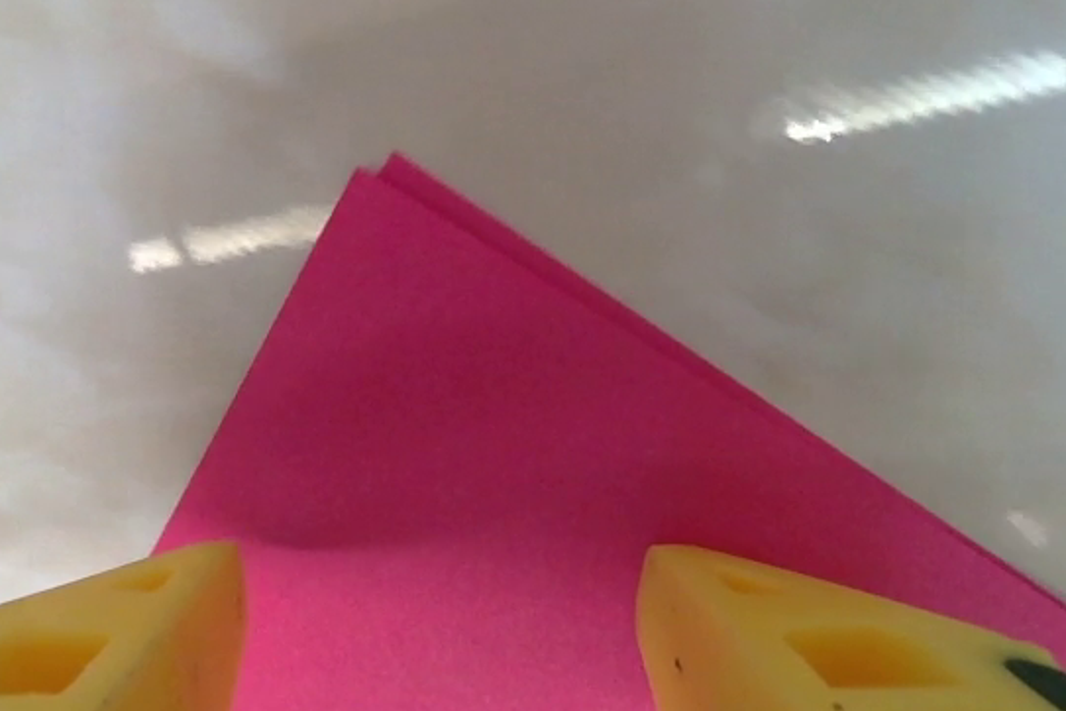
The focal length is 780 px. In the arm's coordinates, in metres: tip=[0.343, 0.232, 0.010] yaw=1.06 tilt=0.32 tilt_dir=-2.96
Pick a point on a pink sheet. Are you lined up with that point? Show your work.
Pink sheet: pixel (456, 446)
Where the gripper would land: (452, 564)
Offset right in the picture: about 0.000 m
Offset up in the picture: about 0.016 m
Picture right, in the arm's axes = (cos(yaw), sin(yaw)) = (cos(1.06), sin(1.06)) = (0.489, 0.872)
Picture up, in the arm's axes = (-sin(yaw), cos(yaw)) = (-0.872, 0.489)
Move = offset right * picture right + offset up * picture up = 0.000 * (0.489, 0.872) + 0.016 * (-0.872, 0.489) = (-0.014, 0.008) m
Target = tip + move = (0.343, 0.232) + (-0.014, 0.008) = (0.329, 0.240) m
Length of the move = sqrt((-0.014)^2 + 0.008^2) = 0.016 m
Lined up (within 0.02 m)? 0.016 < 0.02, so yes
